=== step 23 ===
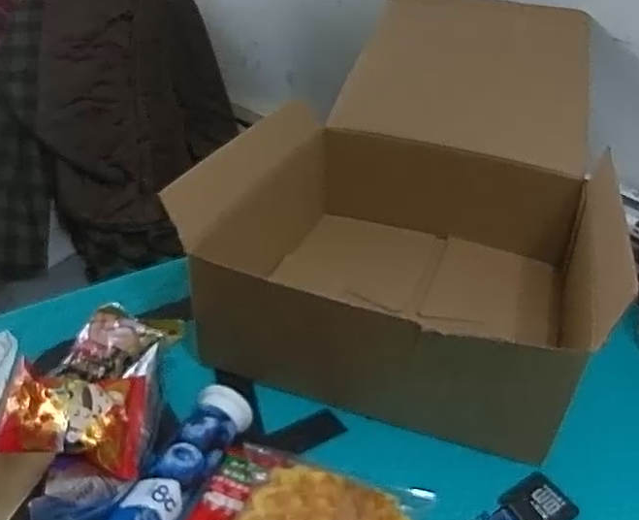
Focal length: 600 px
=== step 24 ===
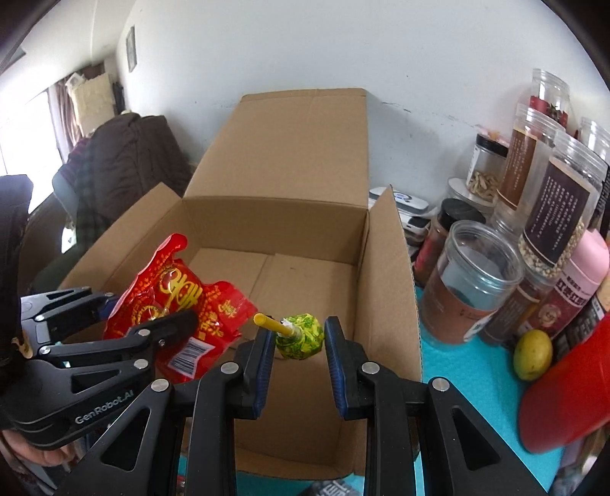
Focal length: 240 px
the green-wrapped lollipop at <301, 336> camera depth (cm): 11
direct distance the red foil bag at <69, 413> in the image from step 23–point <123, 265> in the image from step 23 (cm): 69
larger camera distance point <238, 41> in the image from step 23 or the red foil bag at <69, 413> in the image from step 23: point <238, 41> in the image from step 23
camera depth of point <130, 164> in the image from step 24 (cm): 53
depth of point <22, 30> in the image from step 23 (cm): 77
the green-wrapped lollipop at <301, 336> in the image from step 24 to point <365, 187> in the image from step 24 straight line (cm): 19
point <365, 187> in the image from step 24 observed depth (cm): 24
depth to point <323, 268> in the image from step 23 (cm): 49
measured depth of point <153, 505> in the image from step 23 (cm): 26
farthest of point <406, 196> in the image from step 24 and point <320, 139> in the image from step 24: point <406, 196> in the image from step 24
